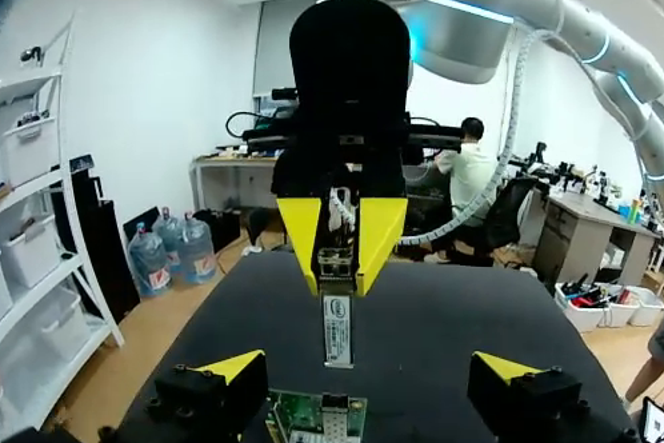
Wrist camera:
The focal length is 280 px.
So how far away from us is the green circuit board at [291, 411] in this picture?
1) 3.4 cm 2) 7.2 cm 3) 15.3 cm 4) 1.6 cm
3
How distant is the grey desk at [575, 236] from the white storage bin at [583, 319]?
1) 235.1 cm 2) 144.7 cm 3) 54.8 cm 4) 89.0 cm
3
